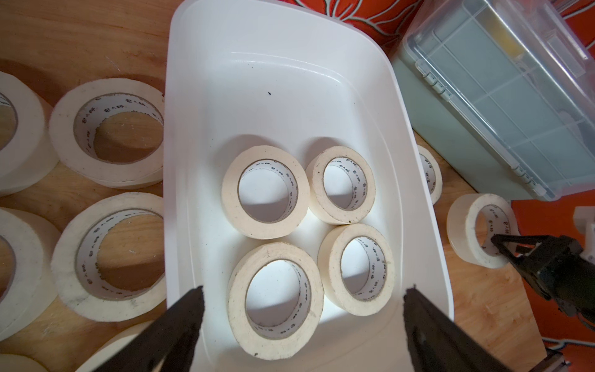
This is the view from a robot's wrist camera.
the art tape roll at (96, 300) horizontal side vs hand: Left
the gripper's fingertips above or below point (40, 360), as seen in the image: Above
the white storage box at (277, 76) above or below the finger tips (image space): Above
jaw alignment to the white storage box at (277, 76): 3.8 centimeters left / 7.5 centimeters up
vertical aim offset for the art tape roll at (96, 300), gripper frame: 8.8 centimeters down
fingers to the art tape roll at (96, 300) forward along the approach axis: 6.0 centimeters
